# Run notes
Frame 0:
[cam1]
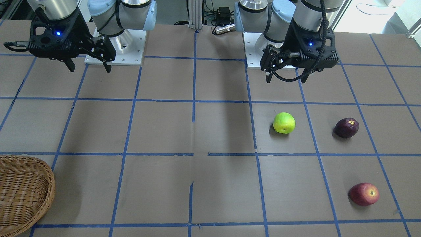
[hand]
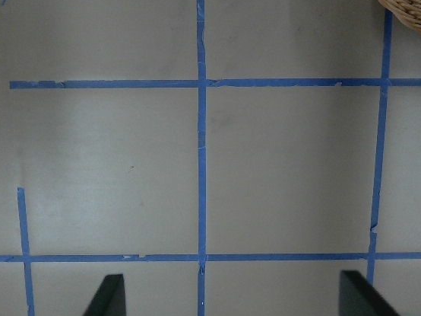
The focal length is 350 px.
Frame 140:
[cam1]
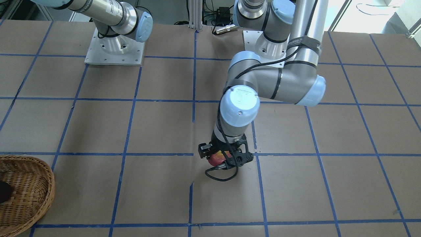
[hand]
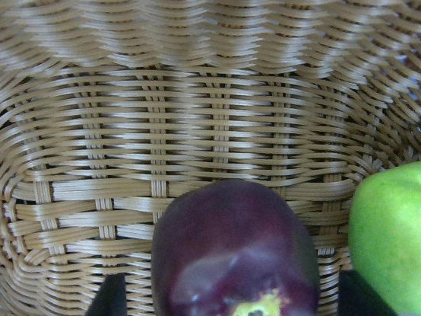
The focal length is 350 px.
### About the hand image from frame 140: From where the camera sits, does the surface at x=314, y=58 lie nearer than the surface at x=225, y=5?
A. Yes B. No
B

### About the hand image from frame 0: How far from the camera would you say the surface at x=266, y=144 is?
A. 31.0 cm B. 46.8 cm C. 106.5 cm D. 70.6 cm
B

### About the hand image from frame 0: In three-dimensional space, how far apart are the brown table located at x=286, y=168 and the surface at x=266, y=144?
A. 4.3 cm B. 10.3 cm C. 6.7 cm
A

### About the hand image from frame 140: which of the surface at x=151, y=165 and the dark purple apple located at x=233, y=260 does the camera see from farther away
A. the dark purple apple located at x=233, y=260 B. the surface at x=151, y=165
B

